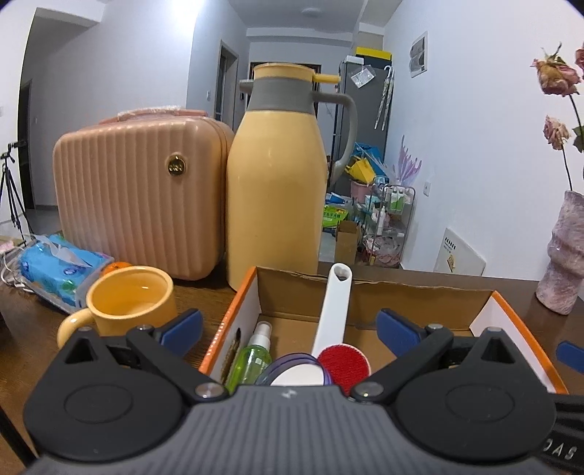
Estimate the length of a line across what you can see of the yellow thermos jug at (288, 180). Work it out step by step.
Real span: about 13.1 cm
Endpoints: (226, 170), (326, 186)
Span in the image = sqrt((326 - 226)^2 + (186 - 170)^2) = 101 px
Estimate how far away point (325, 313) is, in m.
0.252
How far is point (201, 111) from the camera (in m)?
0.366
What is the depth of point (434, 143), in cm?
149.2
